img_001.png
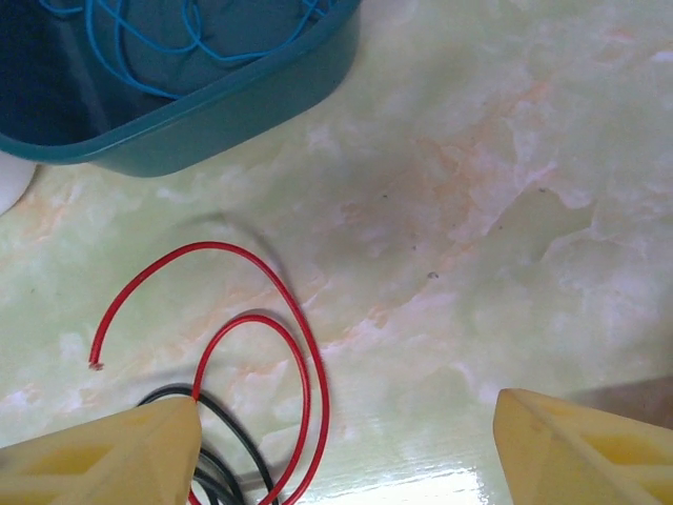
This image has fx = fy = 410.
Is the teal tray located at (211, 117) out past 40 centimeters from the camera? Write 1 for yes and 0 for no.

0

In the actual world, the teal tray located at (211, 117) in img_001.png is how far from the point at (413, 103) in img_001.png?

Around 9.5 centimeters

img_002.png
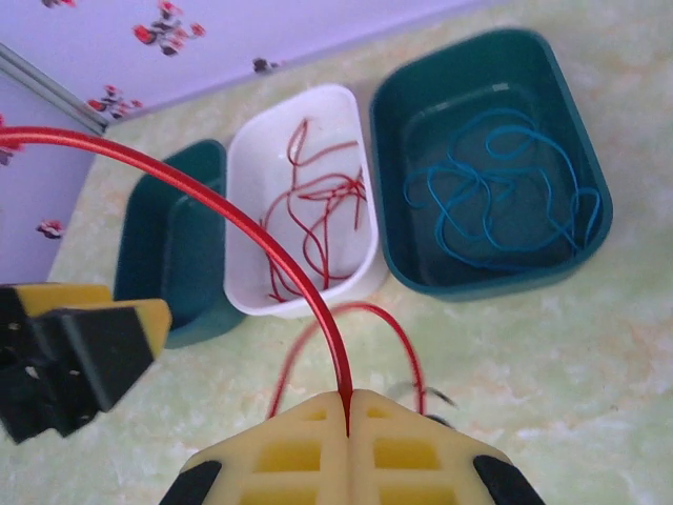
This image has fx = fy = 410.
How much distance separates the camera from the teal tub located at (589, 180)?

Around 29.3 centimeters

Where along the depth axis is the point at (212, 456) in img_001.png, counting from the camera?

Around 18.7 centimeters

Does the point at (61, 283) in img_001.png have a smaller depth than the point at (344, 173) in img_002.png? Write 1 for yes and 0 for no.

1

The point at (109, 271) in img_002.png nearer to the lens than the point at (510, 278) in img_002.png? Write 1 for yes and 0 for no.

0

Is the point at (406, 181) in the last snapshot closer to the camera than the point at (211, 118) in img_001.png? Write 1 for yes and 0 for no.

0

